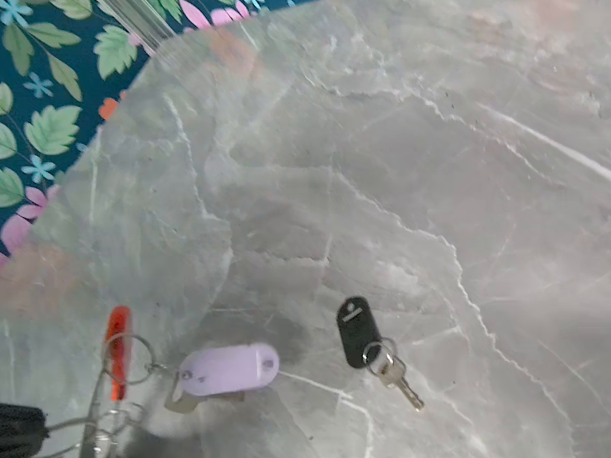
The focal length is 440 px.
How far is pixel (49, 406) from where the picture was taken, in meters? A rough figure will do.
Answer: 0.42 m
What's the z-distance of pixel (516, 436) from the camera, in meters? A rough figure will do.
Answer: 0.18 m
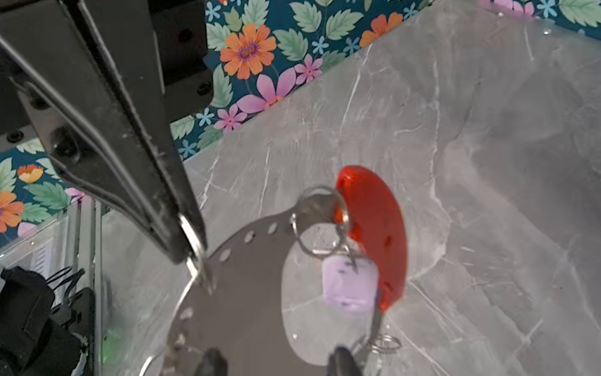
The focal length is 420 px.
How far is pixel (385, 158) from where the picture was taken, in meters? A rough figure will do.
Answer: 0.55 m
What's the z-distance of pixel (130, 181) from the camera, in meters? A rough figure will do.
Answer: 0.11 m
